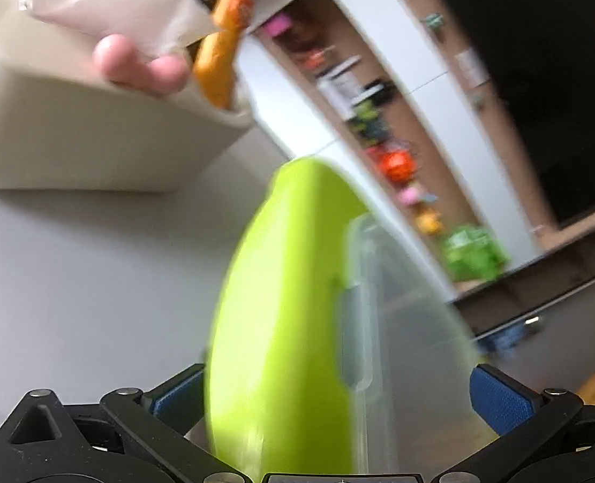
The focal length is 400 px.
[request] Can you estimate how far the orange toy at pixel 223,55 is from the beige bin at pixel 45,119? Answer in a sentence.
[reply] The orange toy at pixel 223,55 lies at a distance from the beige bin at pixel 45,119 of about 0.17 m.
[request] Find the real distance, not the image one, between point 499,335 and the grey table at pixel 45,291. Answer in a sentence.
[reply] Measured in 3D, the distance from point 499,335 to the grey table at pixel 45,291 is 2.66 m.
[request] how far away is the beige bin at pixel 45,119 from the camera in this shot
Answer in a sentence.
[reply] From where the picture was taken, the beige bin at pixel 45,119 is about 0.18 m away.
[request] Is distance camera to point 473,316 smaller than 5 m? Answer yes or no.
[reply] yes
